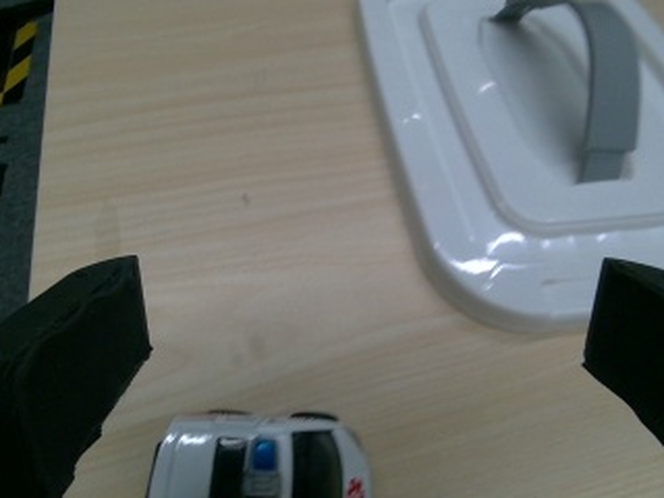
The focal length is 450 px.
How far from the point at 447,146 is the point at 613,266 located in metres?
0.136

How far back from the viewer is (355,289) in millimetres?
182

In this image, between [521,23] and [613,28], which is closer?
[613,28]

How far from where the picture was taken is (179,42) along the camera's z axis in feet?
0.845

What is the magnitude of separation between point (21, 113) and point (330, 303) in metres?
1.050

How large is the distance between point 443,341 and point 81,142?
0.191 meters

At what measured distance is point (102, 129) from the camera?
0.724 feet

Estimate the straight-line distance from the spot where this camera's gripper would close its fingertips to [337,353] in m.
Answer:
0.064

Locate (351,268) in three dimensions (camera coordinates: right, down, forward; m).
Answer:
(0.008, 0.008, 0.187)

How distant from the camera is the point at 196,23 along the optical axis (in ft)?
0.877

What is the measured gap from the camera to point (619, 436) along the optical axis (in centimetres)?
15.8

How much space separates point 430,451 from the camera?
0.502 feet

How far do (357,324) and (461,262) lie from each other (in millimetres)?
47

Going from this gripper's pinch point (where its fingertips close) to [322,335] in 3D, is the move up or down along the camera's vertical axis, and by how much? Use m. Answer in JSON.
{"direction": "down", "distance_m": 0.025}

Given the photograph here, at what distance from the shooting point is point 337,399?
160 millimetres

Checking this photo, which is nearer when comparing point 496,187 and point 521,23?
point 496,187

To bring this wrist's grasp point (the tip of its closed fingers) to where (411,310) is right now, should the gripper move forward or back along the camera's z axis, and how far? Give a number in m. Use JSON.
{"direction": "forward", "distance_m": 0.065}

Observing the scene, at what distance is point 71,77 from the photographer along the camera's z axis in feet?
0.785

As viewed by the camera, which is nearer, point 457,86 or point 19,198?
point 457,86

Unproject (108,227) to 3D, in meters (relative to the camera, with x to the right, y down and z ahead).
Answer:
(-0.096, -0.009, 0.192)

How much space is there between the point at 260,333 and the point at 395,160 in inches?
3.97

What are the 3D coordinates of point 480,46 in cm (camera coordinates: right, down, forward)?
(8.3, -11.3, 25.1)

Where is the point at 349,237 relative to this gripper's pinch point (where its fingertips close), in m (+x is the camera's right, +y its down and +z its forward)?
(-0.001, -0.012, 0.081)

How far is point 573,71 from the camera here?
0.244 m

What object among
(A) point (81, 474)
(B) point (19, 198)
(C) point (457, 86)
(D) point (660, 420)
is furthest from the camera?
(B) point (19, 198)

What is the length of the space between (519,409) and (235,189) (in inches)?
5.75

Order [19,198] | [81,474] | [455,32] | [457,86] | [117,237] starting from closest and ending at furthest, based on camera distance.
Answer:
[81,474] < [117,237] < [457,86] < [455,32] < [19,198]
